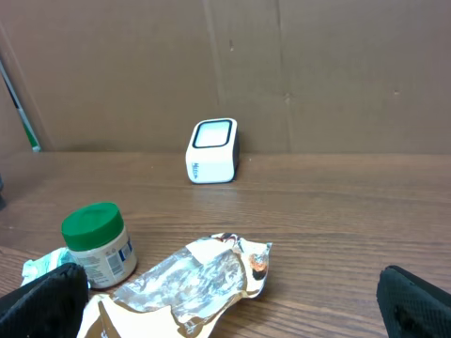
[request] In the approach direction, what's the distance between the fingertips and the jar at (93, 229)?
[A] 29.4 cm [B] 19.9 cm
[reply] B
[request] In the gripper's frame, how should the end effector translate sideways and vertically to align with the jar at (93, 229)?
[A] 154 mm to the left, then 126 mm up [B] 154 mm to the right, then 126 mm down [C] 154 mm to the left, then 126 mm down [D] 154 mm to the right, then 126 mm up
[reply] C
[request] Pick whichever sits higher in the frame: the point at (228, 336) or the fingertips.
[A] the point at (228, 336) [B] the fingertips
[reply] B
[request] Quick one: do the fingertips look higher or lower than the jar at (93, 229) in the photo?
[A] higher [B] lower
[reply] B
